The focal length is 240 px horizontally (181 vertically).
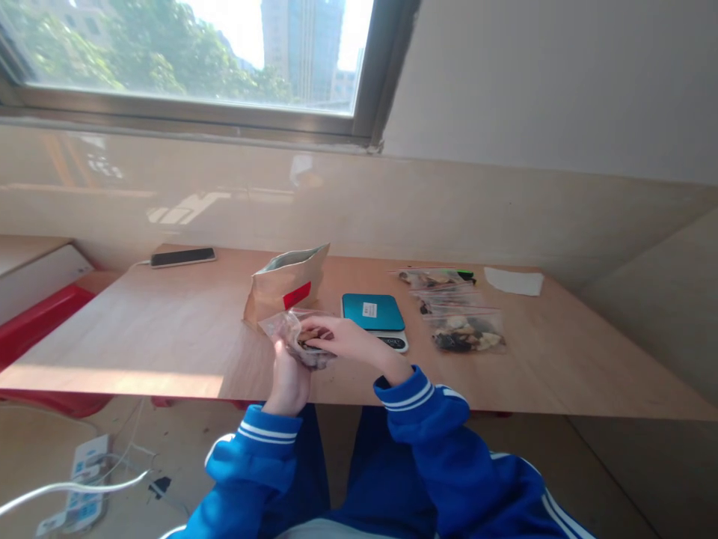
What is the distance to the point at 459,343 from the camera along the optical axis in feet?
1.686

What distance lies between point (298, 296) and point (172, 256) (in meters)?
0.445

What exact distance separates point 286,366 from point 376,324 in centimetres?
23.8

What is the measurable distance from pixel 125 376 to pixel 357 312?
437 millimetres

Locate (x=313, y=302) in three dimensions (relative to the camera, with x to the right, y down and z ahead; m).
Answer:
(-0.112, 0.108, 0.567)

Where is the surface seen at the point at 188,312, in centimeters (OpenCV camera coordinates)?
(-37.6, 12.6, 47.8)

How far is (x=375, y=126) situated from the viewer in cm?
50.7

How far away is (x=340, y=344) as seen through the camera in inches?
12.52

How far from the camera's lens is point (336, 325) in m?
0.322

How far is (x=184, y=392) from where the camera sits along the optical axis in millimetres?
348

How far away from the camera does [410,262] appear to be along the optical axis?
2.595ft

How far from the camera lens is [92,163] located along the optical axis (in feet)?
3.837

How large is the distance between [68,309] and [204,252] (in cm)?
43.1

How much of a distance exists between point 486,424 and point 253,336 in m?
1.005

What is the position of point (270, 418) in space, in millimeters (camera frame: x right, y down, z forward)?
(-104, 232, 265)

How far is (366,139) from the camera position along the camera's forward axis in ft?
1.722

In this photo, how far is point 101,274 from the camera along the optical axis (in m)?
0.710

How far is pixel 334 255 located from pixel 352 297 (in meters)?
0.262
